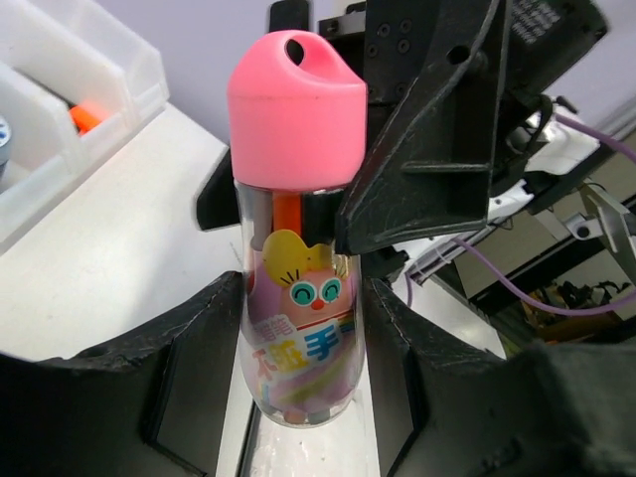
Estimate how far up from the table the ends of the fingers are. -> 0.238 m.
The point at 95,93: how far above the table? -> 0.051 m.
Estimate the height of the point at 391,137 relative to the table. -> 0.299 m.
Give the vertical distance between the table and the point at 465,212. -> 0.293 m.
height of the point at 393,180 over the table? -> 0.292 m.
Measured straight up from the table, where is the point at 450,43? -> 0.331 m.
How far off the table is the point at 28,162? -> 0.015 m.
